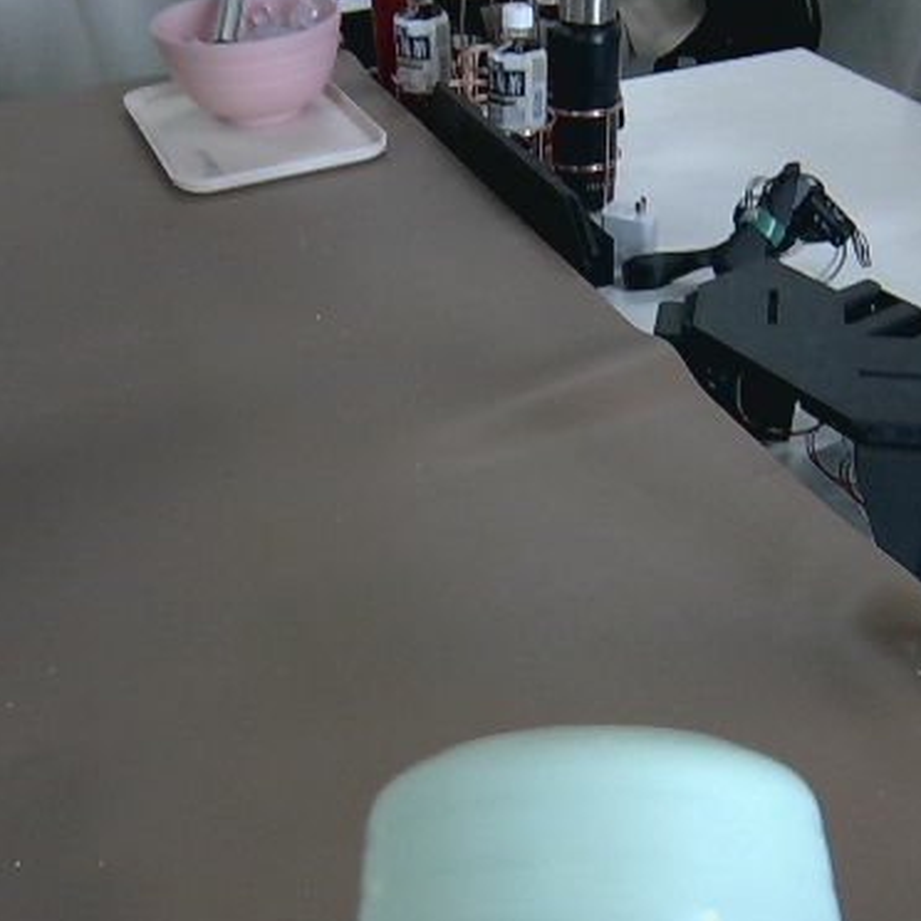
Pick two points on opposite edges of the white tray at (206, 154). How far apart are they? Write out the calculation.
Real size ≈ 25.5 cm
Opposite edges: (144, 137), (384, 137)
Size in the image = 384 - 144 = 240 px
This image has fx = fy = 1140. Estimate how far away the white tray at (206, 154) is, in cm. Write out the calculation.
Distance = focal length × real size / size in the image = 1140 × 25.5 / 240 = 121.1 cm
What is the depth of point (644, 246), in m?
1.130
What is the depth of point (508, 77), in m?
1.140
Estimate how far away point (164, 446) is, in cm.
77.7
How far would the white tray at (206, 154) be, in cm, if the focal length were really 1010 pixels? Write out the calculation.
Distance = focal length × real size / size in the image = 1010 × 25.5 / 240 = 107.3 cm
